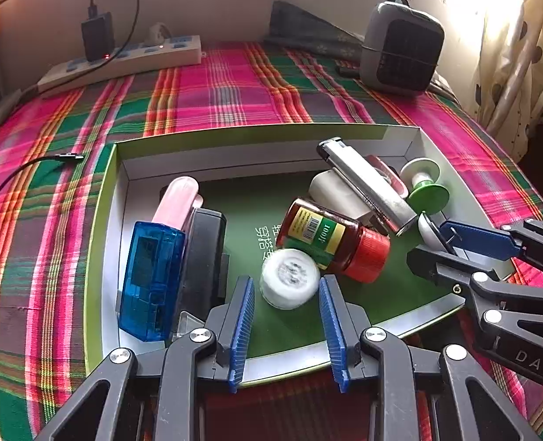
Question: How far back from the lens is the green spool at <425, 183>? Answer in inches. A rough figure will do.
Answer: It's about 7 in away.

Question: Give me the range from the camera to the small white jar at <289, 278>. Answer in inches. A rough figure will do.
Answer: 5 in or so.

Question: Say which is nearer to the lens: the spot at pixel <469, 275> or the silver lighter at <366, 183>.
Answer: the spot at pixel <469, 275>

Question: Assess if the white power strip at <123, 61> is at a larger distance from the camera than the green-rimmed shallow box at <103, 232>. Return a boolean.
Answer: true

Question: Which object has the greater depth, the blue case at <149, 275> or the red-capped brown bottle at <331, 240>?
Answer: Probably the red-capped brown bottle.

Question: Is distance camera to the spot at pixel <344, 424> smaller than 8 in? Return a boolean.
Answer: true

